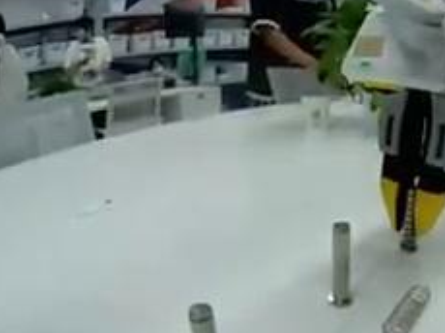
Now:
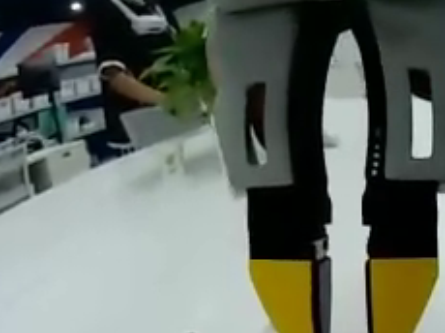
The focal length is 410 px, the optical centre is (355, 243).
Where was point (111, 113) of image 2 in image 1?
[256, 66]
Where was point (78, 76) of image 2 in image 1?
[222, 28]
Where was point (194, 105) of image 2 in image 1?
[341, 77]
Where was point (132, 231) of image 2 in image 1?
[274, 165]
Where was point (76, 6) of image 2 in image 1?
out of view
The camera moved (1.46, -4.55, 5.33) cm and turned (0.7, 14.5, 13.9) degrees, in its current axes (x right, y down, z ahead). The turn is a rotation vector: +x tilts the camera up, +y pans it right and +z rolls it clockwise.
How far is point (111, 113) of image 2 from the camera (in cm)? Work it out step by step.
In image 1: (256, 66)
Lens distortion: too large to triangulate
Depth ≈ 131.9 cm
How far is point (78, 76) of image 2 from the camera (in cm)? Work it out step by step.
In image 1: (222, 28)
Lens distortion: too large to triangulate
Depth ≈ 351.0 cm
